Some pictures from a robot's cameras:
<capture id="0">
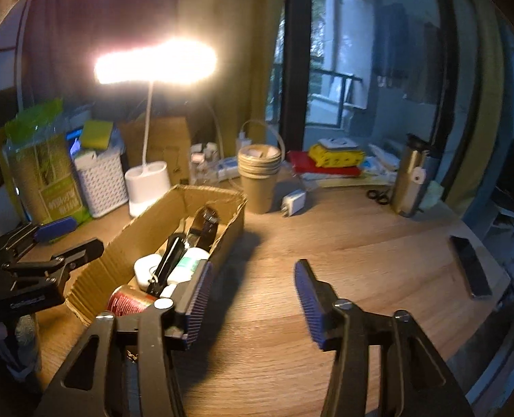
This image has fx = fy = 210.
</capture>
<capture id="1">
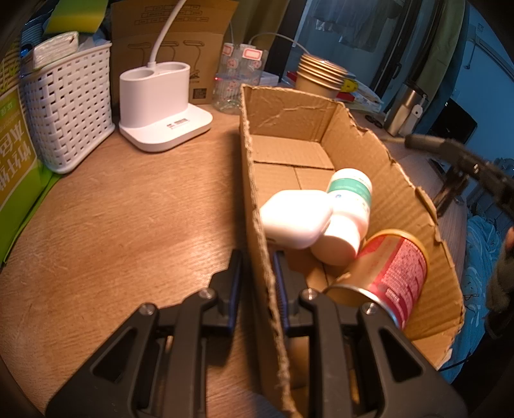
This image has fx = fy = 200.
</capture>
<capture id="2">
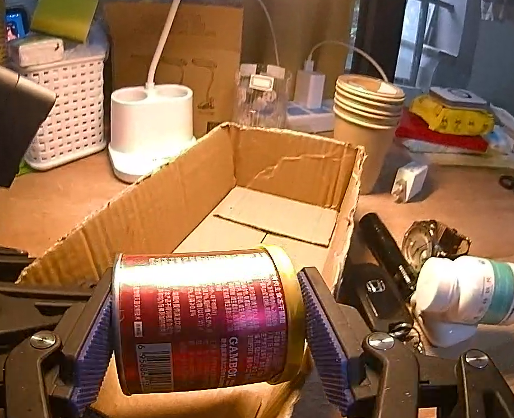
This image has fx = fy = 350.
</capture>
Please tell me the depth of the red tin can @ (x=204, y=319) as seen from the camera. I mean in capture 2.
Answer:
3.9 in
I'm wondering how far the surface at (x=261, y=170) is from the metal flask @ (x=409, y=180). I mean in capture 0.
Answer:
11.7 in
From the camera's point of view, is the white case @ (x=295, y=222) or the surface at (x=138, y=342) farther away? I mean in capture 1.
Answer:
The white case @ (x=295, y=222)
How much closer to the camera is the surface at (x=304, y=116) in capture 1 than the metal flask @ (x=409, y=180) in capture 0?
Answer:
4.6 in
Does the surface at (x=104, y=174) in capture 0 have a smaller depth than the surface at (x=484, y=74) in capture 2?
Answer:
Yes
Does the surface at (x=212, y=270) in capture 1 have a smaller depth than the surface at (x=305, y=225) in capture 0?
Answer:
Yes
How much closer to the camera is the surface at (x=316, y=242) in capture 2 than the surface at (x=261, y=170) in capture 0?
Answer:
2.1 in
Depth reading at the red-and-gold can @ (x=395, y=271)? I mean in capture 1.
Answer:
3.1 in
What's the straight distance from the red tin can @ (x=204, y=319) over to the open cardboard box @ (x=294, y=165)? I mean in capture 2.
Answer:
9.0 in
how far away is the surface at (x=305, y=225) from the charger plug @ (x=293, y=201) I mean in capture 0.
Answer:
1.9 in
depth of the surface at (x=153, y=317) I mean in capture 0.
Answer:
2.6 in
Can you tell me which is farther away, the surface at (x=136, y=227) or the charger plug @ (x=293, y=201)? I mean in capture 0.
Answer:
The charger plug @ (x=293, y=201)
